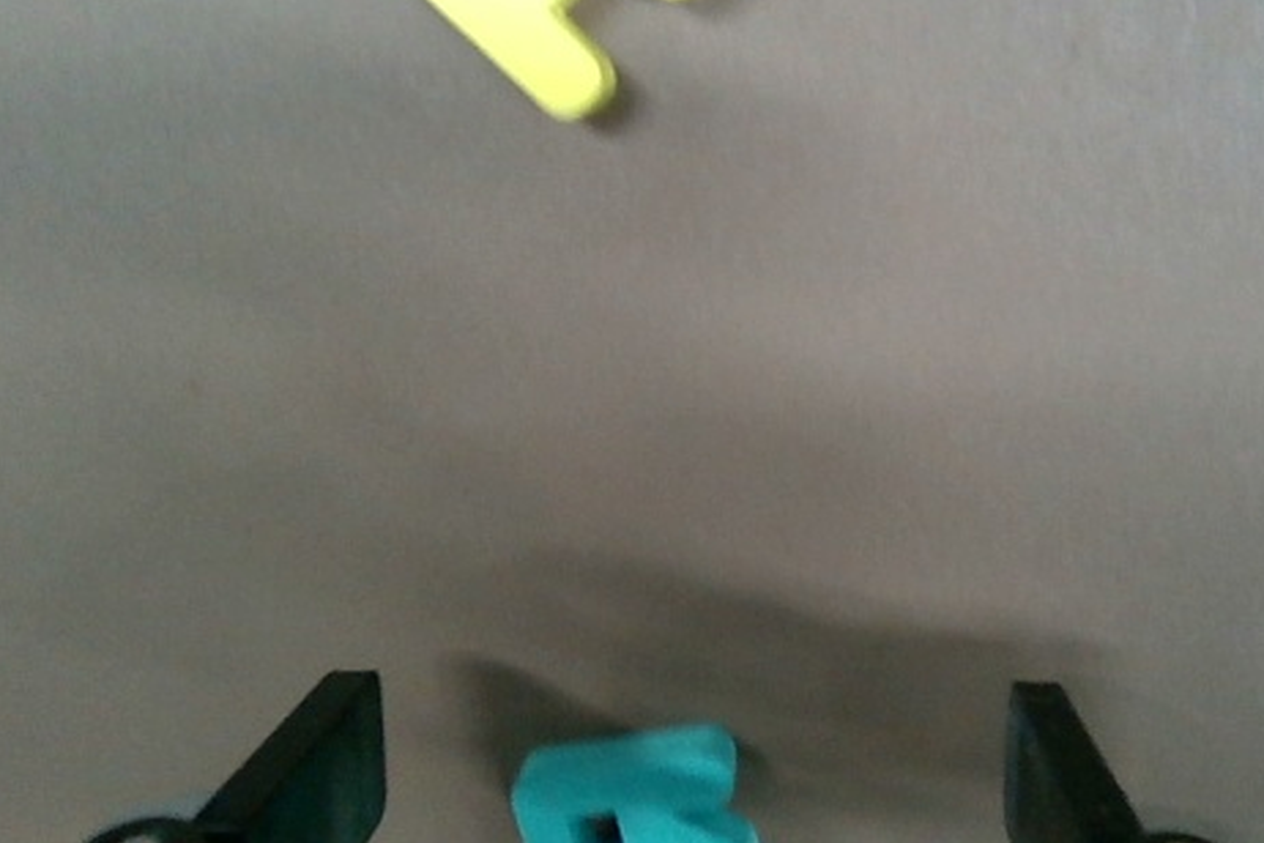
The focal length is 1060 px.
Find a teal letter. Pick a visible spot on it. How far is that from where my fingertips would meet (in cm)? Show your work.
Where the fingertips would meet: pixel (697, 733), depth ≈ 16.4 cm
Teal letter: pixel (633, 822), depth ≈ 15.6 cm
Ahead = object depth - fingertip depth = 15.6 - 16.4 = -0.8 cm
Right of the fingertips ≈ -0.9 cm
Down from the fingertips ≈ 1.0 cm
Total distance = √(ahead² + right² + down²) = √((-0.8)² + (-0.9)² + 1.0²) = 1.6 cm
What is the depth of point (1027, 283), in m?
0.14
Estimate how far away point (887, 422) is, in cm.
14.7
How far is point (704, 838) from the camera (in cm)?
15.5
